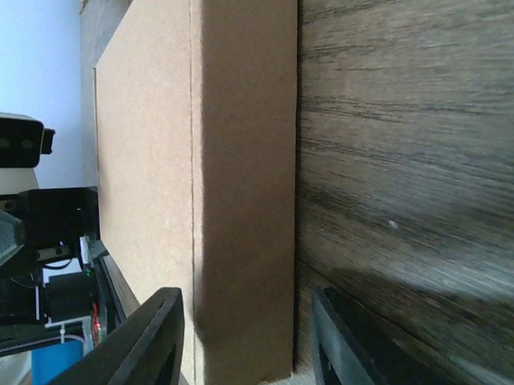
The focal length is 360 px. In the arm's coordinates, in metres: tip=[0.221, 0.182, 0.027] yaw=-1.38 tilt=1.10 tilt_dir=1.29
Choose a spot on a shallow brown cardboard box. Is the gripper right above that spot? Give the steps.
Shallow brown cardboard box: at (195, 82)
Going straight down, the gripper lands at: (247, 307)
Offset right in the image ≈ -0.001 m
Offset up in the image ≈ 0.058 m
Image right, in the arm's axes = (cos(yaw), sin(yaw)) = (cos(-1.38), sin(-1.38)) = (0.190, -0.982)
Image up, in the arm's axes = (-sin(yaw), cos(yaw)) = (0.982, 0.190)
Move = offset right × image right + offset up × image up = -0.001 × (0.190, -0.982) + 0.058 × (0.982, 0.190) = (0.057, 0.012) m
Target = tip + move = (0.221, 0.182) + (0.057, 0.012) = (0.278, 0.194) m
Length of the move = √(0.057² + 0.012²) = 0.058 m
Lined up (within 0.02 m)? 0.058 ≥ 0.02, so no
